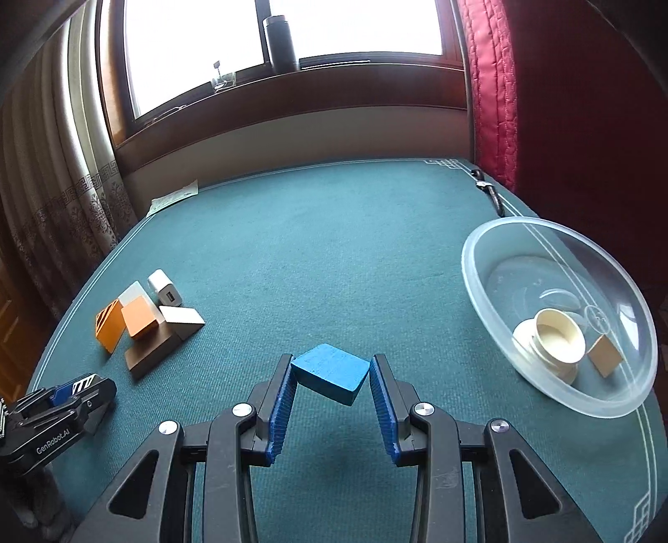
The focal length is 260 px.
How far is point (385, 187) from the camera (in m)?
0.38
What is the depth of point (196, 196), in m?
0.50
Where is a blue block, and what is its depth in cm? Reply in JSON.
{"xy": [331, 371], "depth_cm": 11.0}
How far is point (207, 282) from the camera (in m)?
0.26
